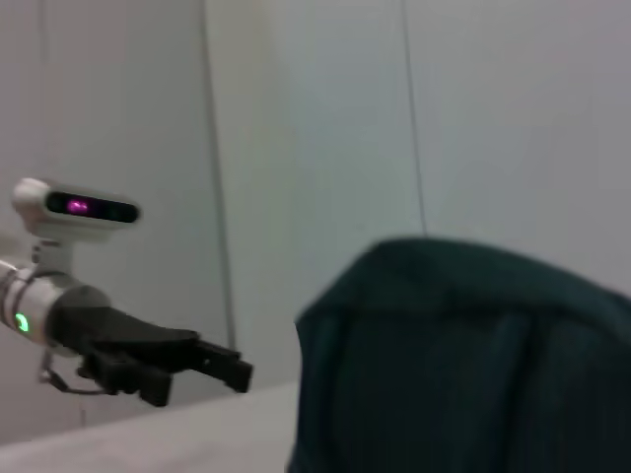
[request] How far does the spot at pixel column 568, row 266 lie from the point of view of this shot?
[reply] 60.1 cm
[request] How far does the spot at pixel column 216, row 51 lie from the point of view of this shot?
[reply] 136.0 cm
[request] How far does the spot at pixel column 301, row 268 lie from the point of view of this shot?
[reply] 108.2 cm
